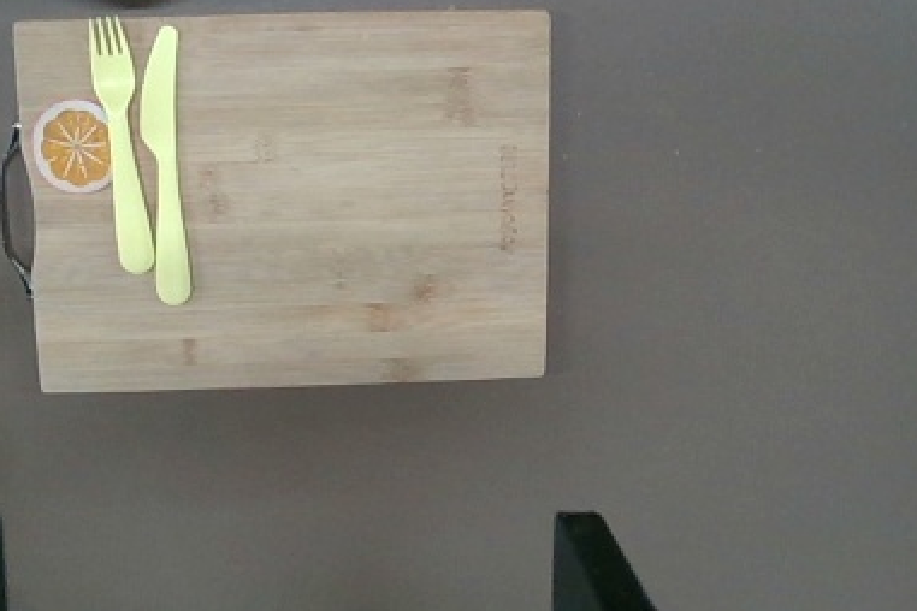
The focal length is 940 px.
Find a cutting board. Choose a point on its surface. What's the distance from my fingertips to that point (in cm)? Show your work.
Where the fingertips would meet: pixel (281, 533), depth ≈ 16.4 cm
Cutting board: pixel (287, 198), depth ≈ 58.4 cm
Ahead = object depth - fingertip depth = 58.4 - 16.4 = 42.0 cm
Right of the fingertips ≈ -2.2 cm
Down from the fingertips ≈ -5.1 cm
Distance = √(ahead² + right² + down²) = √(42.0² + (-2.2)² + (-5.1)²) = 42.4 cm
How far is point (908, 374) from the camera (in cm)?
63.4
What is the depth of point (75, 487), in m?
0.620
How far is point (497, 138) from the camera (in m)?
0.584
